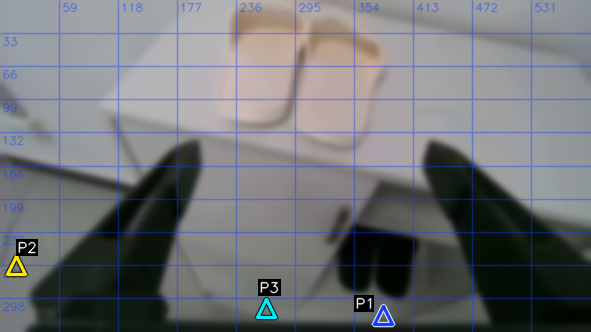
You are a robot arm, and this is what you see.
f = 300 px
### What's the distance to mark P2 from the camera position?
780 mm

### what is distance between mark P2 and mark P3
671 mm

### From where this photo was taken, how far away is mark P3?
678 mm

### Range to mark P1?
666 mm

